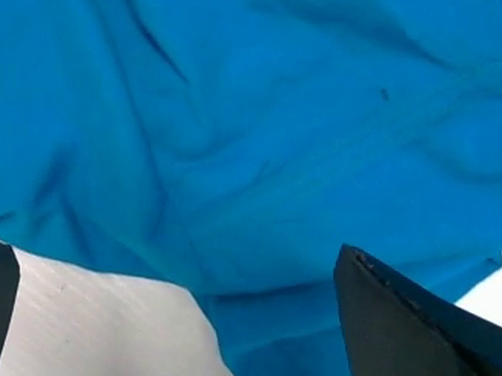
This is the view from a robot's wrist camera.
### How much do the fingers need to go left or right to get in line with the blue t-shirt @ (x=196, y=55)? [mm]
5 mm right.

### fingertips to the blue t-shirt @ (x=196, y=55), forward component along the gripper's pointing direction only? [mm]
88 mm.

